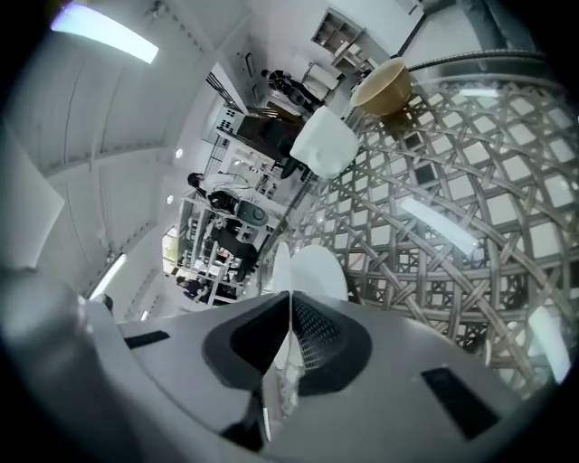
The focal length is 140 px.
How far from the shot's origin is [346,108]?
2070 millimetres

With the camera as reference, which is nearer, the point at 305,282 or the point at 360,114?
the point at 305,282

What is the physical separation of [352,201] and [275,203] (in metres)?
1.78

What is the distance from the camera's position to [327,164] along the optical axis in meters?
0.20

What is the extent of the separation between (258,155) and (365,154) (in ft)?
15.25

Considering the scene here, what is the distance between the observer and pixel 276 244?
1.285 ft

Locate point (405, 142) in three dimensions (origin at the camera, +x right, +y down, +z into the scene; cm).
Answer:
(14.8, -11.0, 13.1)

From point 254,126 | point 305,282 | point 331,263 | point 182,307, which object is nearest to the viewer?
point 331,263

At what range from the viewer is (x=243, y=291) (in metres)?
3.23

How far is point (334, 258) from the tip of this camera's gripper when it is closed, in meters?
0.07

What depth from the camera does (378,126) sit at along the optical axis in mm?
184

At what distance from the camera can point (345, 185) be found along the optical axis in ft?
0.72

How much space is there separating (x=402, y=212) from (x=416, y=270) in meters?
0.06

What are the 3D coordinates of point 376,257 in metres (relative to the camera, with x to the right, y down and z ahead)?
(0.089, 0.032, 0.129)

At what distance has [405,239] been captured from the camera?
0.11 m

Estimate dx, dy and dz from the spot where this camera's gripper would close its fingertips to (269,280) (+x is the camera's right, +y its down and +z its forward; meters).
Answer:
(-0.053, 0.088, 0.233)

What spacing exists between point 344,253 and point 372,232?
4.6 cm

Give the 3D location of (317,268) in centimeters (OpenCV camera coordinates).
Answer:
(3.2, 5.3, 16.8)

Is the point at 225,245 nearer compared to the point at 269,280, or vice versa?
the point at 269,280

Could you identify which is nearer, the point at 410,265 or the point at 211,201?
the point at 410,265

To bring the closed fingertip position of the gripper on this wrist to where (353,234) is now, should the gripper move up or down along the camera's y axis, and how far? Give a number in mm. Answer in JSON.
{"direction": "up", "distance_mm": 42}

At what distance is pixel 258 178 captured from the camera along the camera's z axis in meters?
3.09

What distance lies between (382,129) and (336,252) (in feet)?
0.71

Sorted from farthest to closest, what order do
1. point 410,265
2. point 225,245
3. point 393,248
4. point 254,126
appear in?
1. point 254,126
2. point 225,245
3. point 393,248
4. point 410,265

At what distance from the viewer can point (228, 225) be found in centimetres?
239.6

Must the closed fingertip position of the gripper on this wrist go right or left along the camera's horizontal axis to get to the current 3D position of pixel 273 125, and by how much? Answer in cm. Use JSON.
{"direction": "left", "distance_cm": 26.1}

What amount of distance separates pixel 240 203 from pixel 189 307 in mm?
5678
